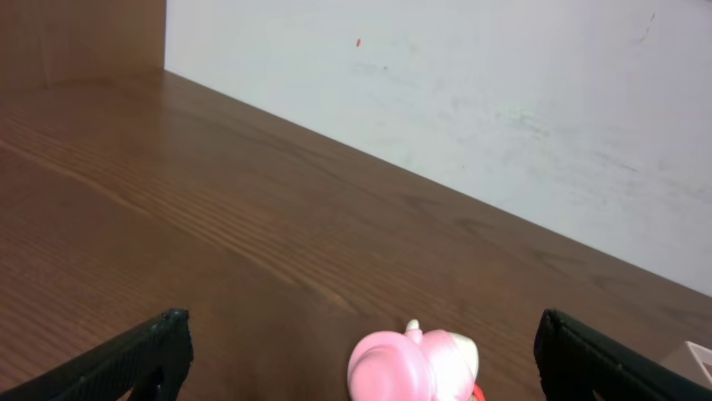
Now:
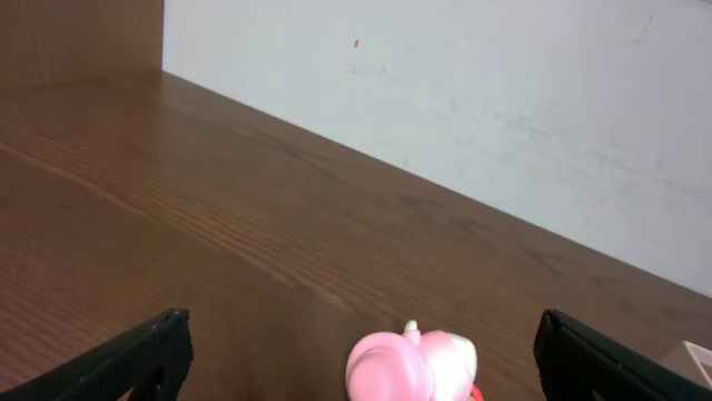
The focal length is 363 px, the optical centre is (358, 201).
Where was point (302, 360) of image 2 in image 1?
[304, 359]
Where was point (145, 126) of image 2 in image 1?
[147, 125]
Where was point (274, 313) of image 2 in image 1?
[276, 312]
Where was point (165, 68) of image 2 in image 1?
[167, 67]
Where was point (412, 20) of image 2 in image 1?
[414, 19]
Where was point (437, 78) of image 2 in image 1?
[439, 78]
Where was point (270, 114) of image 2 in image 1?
[272, 113]
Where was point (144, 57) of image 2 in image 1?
[146, 56]
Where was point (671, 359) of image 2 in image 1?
[673, 359]
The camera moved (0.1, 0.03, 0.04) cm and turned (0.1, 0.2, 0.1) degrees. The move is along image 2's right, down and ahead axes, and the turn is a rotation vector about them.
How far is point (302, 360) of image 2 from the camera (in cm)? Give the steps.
Same point in image 1: (304, 359)
Lens distortion: small
With the camera's turn undone = (304, 359) rotated by (-0.1, -0.2, -0.1) degrees = (303, 360)
Shift in x = 303 − 302 = 1 px, too small to triangulate
Estimated depth ≈ 27.8 cm
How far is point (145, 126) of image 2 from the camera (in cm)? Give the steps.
Same point in image 1: (147, 125)
Lens distortion: small
With the camera's turn undone = (147, 125) rotated by (-0.1, -0.2, -0.1) degrees = (145, 126)
Shift in x = 145 − 145 = 0 px, too small to triangulate
Estimated depth ≈ 50.3 cm
